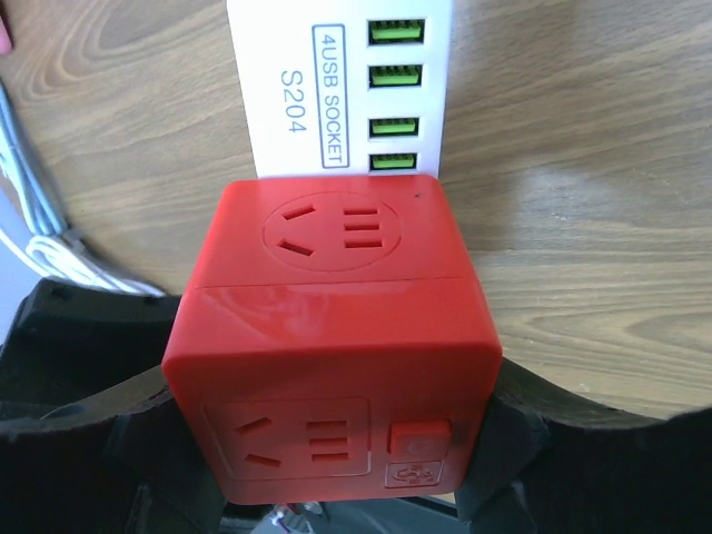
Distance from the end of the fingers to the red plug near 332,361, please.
72 mm.
